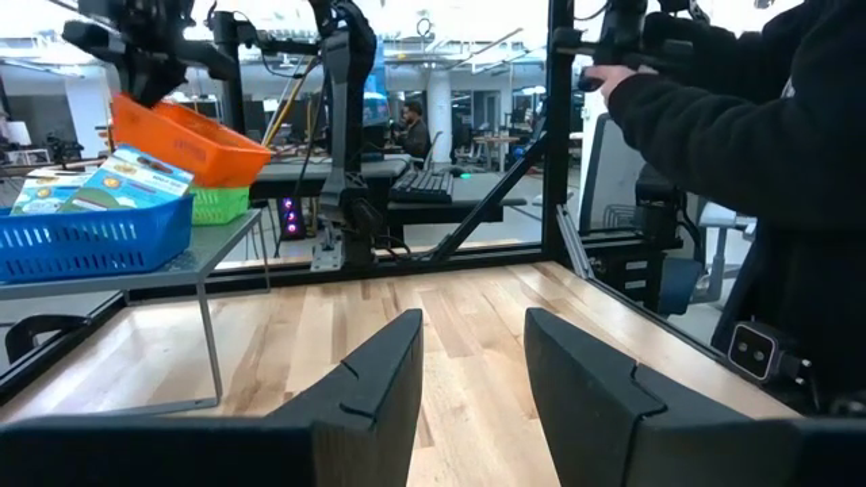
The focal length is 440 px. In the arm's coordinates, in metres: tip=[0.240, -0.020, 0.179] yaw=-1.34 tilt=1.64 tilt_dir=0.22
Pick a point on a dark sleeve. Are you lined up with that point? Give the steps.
Dark sleeve: at (771, 156)
Spot straight below the gripper: below the picture
Offset right in the picture ≈ 0.273 m
Offset up in the picture ≈ 0.272 m
Picture right, in the arm's axes = (cos(yaw), sin(yaw)) = (cos(-1.34), sin(-1.34)) = (0.229, -0.973)
Picture up, in the arm's axes = (-sin(yaw), cos(yaw)) = (0.973, 0.229)
Move = offset right × picture right + offset up × picture up = 0.273 × (0.229, -0.973) + 0.272 × (0.973, 0.229) = (0.327, -0.203) m
New position = tip + move = (0.240, -0.020) + (0.327, -0.203) = (0.567, -0.223) m
Distance to move = √(0.327² + (-0.203)²) = 0.385 m
Lined up (within 0.02 m)? 0.385 ≥ 0.02, so no
